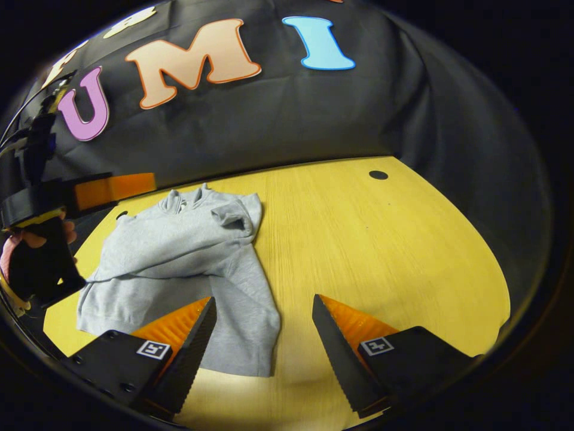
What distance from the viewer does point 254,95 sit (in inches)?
17.08

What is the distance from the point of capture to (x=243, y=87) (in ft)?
1.357

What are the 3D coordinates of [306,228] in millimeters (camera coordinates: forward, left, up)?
(343, -35, -27)

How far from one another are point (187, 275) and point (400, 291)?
12.93 inches

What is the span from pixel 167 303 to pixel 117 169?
22.35 inches

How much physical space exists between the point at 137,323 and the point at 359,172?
62.7 cm

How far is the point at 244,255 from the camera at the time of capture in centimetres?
27.6

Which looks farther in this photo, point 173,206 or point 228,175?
point 228,175

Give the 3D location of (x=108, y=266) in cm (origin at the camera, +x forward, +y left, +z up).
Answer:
(25.6, 36.7, -12.1)

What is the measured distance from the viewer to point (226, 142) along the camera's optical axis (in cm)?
50.8

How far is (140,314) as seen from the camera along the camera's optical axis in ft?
0.677

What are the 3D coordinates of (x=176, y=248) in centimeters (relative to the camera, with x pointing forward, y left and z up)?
(29.4, 19.4, -6.6)

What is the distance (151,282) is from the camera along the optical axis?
263 millimetres

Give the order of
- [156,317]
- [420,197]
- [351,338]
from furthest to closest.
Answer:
[420,197] > [156,317] > [351,338]

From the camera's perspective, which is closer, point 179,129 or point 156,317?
point 156,317

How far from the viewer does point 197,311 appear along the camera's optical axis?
109 mm

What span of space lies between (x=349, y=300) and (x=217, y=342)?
0.182 m

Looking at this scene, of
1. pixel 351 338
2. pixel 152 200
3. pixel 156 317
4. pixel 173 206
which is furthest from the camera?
pixel 152 200

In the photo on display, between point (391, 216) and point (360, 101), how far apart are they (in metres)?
0.433

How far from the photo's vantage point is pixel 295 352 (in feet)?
0.561

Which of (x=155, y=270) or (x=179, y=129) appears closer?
(x=155, y=270)

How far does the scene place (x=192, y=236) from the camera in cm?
32.7

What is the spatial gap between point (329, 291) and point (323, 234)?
0.119 m
